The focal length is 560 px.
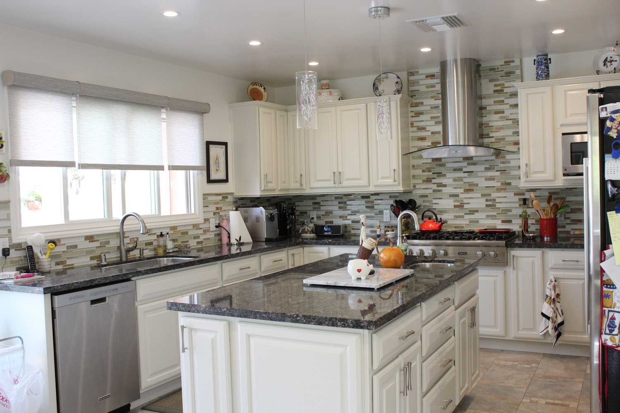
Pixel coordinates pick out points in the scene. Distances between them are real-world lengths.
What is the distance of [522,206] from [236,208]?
106 inches

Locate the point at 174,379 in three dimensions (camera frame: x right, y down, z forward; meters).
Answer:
(-0.98, 1.26, 4.03)

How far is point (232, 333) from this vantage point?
2389 millimetres

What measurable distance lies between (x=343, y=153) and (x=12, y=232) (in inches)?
120

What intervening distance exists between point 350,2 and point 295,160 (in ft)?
8.25

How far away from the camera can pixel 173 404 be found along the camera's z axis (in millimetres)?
3723

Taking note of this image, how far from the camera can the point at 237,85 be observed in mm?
5531

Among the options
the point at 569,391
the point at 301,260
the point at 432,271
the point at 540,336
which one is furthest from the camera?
the point at 301,260

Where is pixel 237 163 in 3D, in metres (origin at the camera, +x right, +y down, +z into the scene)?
(-0.71, -0.42, 5.43)

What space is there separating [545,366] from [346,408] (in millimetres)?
2775

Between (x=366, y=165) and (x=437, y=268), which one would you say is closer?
(x=437, y=268)

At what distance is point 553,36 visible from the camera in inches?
170

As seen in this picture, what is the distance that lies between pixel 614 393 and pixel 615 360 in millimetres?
153

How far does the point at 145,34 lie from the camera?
383 centimetres

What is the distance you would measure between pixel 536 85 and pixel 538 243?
1350 mm

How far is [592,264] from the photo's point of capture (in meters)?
2.50

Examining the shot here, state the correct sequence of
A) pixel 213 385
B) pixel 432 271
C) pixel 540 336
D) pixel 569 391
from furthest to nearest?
pixel 540 336 → pixel 569 391 → pixel 432 271 → pixel 213 385

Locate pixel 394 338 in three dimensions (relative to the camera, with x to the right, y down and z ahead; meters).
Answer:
(0.35, 0.54, 2.29)

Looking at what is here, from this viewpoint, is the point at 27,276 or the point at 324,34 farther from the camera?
the point at 324,34

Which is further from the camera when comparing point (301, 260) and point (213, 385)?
point (301, 260)

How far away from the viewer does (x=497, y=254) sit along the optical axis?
4.56 meters

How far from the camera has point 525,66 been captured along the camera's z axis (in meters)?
5.07

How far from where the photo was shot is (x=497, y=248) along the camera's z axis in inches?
179
